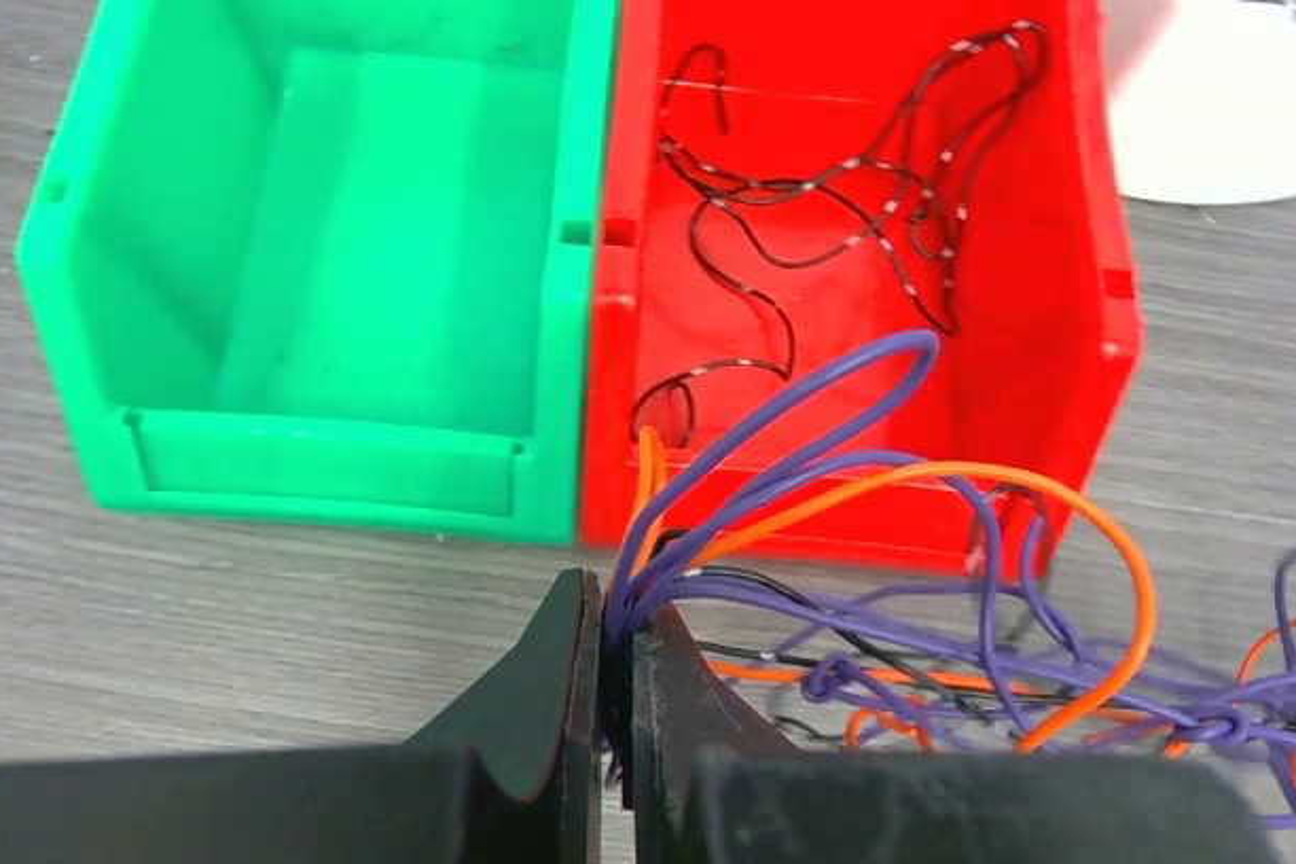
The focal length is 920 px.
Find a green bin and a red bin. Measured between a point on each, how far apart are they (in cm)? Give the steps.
Green bin: at (312, 223), depth: about 28.3 cm
Red bin: at (774, 83), depth: about 30.1 cm
Difference in the image plane: about 15.5 cm
Depth difference = 30.1 - 28.3 = 1.8 cm
Straight-line distance = sqrt(difference in the image plane^2 + depth difference^2) = sqrt(15.5^2 + 1.8^2) = 15.6 cm
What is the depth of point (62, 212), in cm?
19.3
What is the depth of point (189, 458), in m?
0.22
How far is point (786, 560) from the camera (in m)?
0.26
